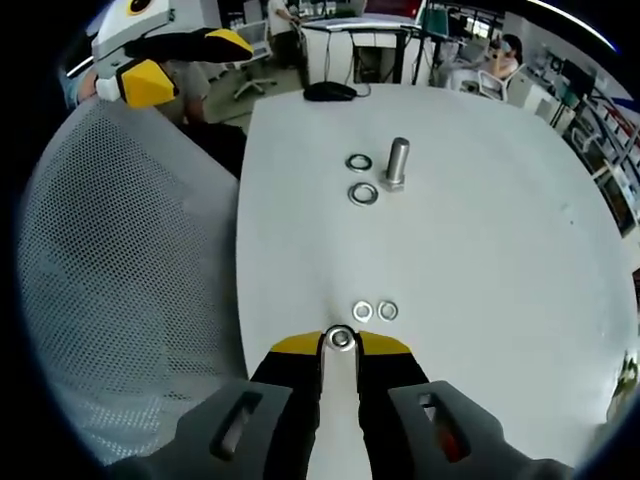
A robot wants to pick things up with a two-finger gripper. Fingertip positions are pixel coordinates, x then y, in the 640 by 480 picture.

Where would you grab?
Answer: [[374, 162], [417, 163]]

